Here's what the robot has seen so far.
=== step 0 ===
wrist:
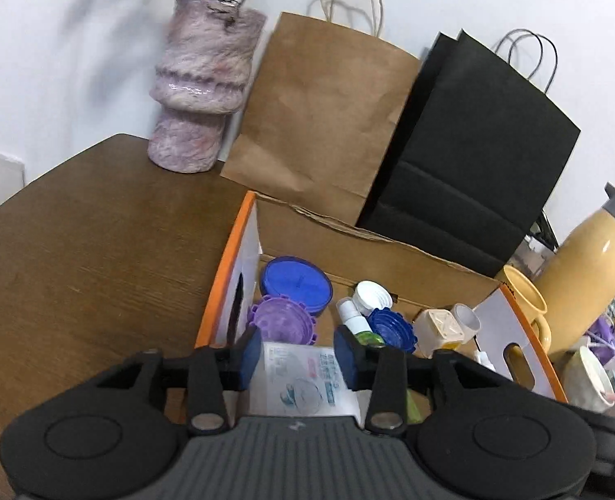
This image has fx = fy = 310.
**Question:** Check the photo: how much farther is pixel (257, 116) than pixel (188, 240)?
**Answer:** about 10.8 centimetres

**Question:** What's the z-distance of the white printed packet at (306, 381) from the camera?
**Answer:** about 16.2 centimetres

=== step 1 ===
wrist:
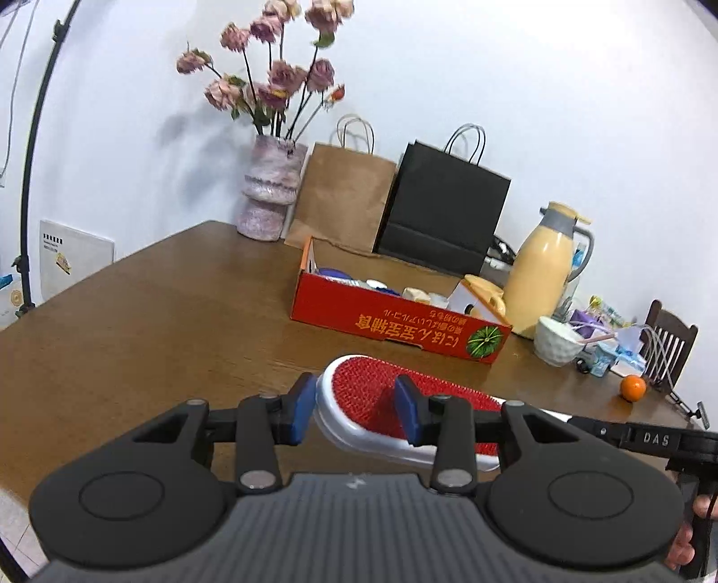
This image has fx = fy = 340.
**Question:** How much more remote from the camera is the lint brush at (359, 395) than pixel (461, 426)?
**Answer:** about 6.3 centimetres

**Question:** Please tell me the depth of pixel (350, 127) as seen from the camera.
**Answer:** about 74.9 centimetres

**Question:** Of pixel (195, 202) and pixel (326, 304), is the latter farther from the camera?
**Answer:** no

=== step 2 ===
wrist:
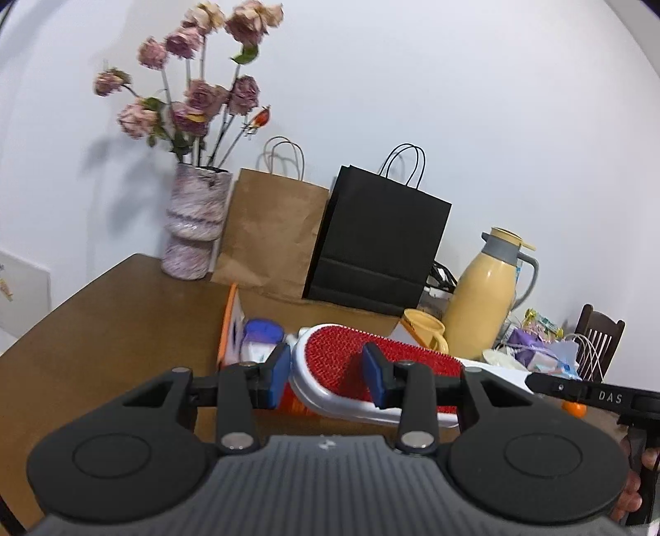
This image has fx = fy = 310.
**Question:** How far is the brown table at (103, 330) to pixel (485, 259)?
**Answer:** about 71.1 centimetres

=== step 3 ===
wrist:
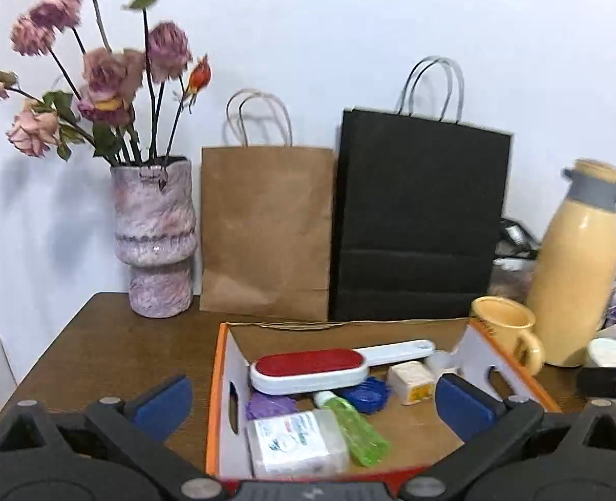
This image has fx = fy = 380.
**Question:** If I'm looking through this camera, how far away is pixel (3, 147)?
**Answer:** about 55.5 centimetres

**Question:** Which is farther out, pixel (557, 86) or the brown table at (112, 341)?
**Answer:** pixel (557, 86)

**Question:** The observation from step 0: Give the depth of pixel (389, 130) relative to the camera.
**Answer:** about 37.4 centimetres

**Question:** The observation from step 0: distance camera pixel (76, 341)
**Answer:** about 16.0 centimetres

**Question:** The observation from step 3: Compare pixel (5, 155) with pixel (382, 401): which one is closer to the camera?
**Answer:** pixel (382, 401)

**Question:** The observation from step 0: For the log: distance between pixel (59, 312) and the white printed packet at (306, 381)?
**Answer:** about 18.5 centimetres

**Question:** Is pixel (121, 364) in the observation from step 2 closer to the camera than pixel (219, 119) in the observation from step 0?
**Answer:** yes

